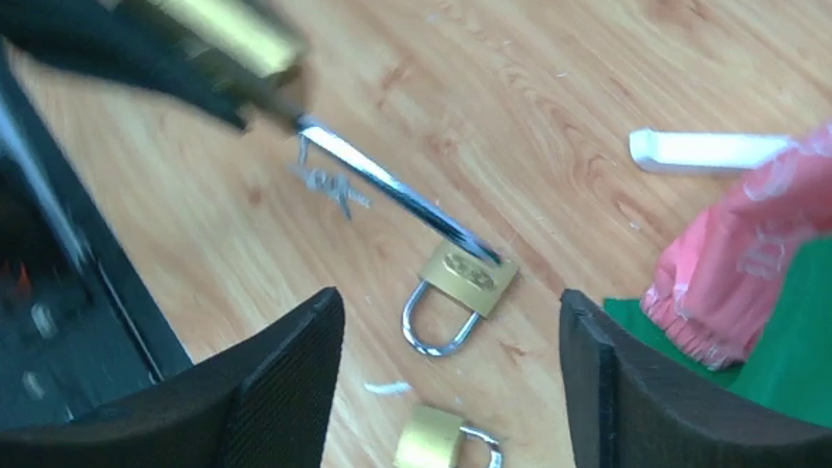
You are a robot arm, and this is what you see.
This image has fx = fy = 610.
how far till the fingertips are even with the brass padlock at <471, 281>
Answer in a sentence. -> To be level with the brass padlock at <471, 281>, the gripper must still advance 20 cm.
